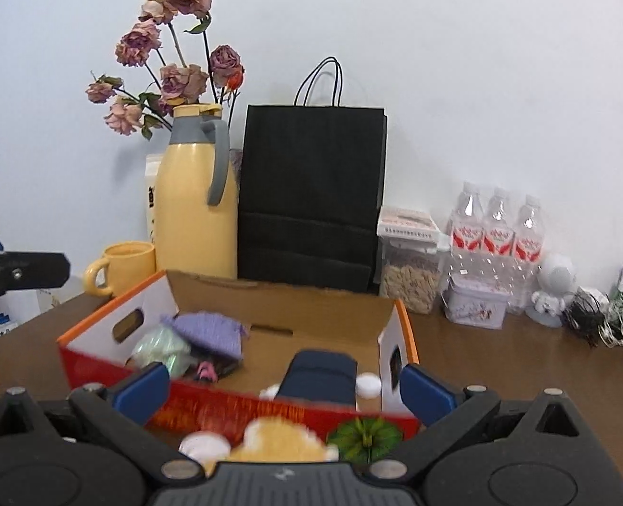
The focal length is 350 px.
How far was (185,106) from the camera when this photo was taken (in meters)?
0.484

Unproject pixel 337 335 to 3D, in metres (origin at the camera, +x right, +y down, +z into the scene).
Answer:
(0.036, 0.109, 0.461)

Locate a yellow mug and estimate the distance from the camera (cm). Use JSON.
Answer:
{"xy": [125, 267], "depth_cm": 51.3}

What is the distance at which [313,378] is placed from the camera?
12.25 inches

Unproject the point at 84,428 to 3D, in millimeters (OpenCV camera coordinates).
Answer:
(-55, 42, 66)

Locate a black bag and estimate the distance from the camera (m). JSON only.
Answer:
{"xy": [314, 196], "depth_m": 0.598}

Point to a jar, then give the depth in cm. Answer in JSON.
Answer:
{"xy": [411, 267], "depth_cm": 56.0}

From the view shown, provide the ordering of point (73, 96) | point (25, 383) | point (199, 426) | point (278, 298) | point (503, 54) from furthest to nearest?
point (73, 96) → point (503, 54) → point (278, 298) → point (25, 383) → point (199, 426)

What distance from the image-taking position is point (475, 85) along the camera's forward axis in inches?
22.31

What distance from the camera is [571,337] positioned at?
1.677 ft

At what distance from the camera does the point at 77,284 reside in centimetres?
98.2

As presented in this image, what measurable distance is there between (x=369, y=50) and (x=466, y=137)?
248 mm

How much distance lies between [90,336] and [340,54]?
0.642 m

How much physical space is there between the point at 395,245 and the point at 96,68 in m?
0.935

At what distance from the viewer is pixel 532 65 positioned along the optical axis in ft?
1.695

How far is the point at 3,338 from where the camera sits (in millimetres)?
354

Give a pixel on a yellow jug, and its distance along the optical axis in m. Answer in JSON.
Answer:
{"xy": [194, 205], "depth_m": 0.502}

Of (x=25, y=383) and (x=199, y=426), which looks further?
(x=25, y=383)

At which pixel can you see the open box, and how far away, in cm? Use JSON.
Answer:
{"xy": [285, 301], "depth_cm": 45.9}

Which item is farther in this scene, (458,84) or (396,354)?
(458,84)

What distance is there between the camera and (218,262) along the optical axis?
1.787 feet

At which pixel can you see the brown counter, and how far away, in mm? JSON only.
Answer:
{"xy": [499, 367], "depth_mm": 418}

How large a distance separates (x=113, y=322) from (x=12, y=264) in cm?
25.7
